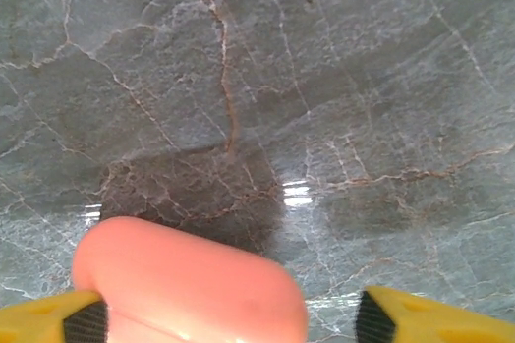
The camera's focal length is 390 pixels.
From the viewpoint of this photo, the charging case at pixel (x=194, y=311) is eight centimetres away.
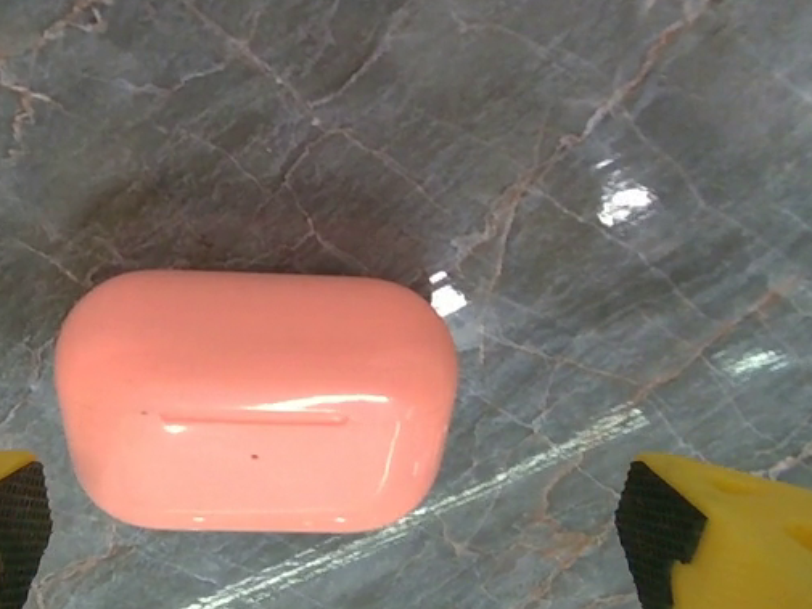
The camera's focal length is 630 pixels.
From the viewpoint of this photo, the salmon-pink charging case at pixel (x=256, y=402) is nine centimetres away.
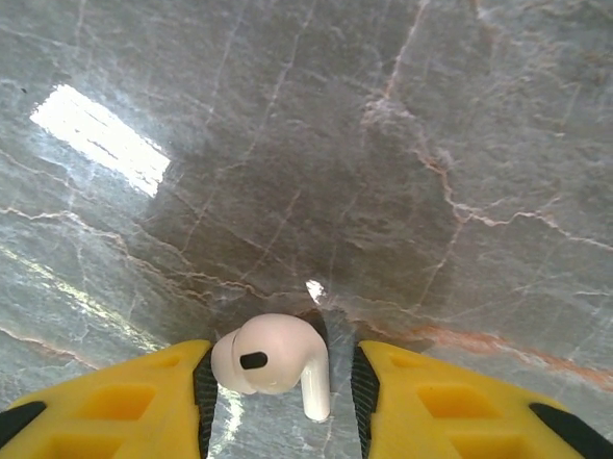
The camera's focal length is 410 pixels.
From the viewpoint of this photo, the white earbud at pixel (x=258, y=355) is eight centimetres away.
